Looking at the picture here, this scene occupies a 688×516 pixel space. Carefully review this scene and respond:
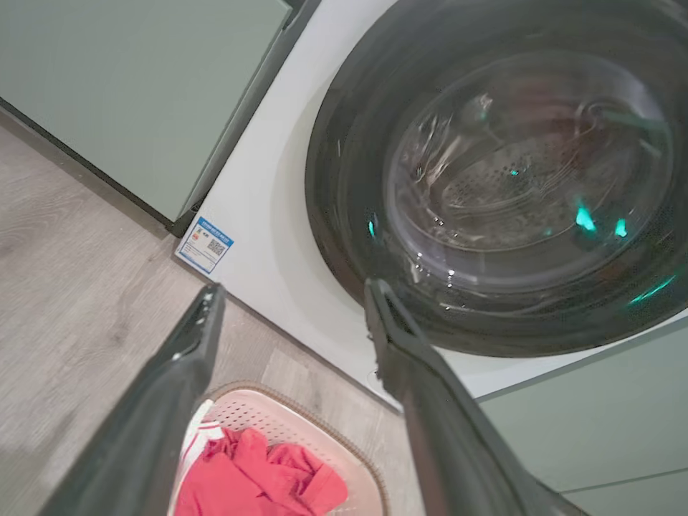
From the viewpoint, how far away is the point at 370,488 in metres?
0.475

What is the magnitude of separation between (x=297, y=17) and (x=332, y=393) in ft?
2.122

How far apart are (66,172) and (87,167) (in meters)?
0.042

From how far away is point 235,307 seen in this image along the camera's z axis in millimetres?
692

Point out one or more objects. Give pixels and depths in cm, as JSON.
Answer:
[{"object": "basket", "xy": [286, 419], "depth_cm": 47.4}]

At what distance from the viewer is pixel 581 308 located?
1.582 feet

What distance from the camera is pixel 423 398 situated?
69 mm

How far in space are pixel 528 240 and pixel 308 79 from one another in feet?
1.157

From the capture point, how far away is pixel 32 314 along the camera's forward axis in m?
0.457

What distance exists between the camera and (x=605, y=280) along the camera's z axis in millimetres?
460

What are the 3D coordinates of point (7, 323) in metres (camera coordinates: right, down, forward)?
(-0.474, 0.092, 0.431)

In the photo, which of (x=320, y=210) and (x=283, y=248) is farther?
(x=283, y=248)

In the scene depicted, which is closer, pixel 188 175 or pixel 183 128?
pixel 183 128

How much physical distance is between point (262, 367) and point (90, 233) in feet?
1.323

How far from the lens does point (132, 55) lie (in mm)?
443

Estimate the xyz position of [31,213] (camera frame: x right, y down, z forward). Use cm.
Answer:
(-53.8, -7.8, 54.0)

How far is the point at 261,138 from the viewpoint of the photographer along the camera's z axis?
1.506ft

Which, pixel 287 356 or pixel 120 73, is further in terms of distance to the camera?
pixel 287 356
